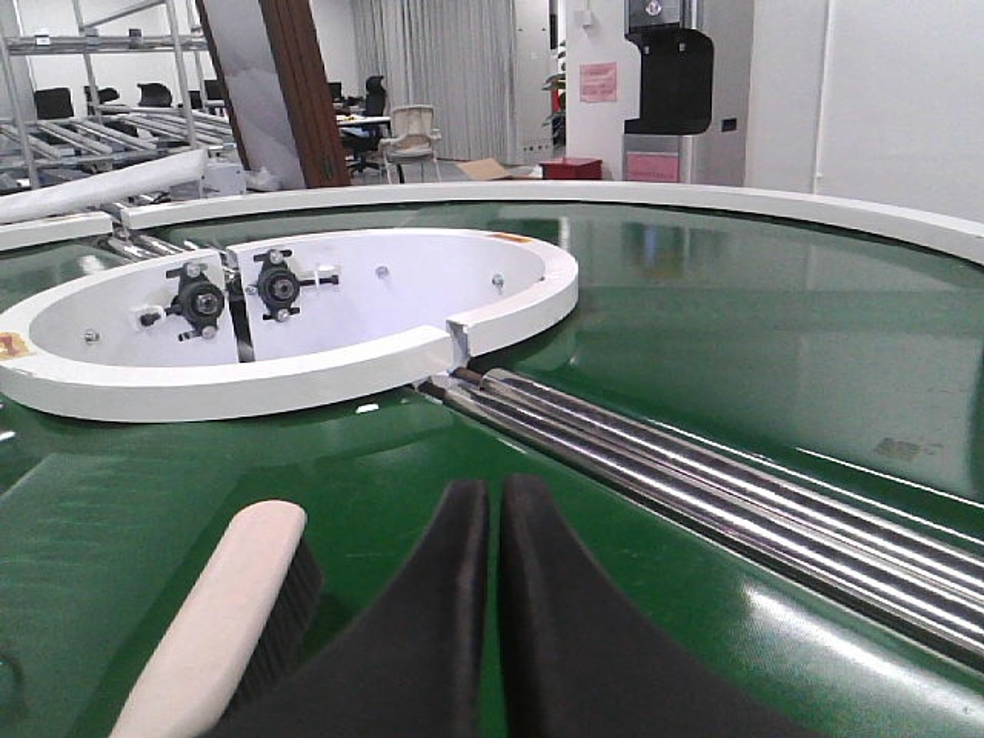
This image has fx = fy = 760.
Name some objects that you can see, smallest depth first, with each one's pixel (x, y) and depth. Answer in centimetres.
metal rod: [887, 592], 37.4 cm
metal rod: [957, 569], 38.8 cm

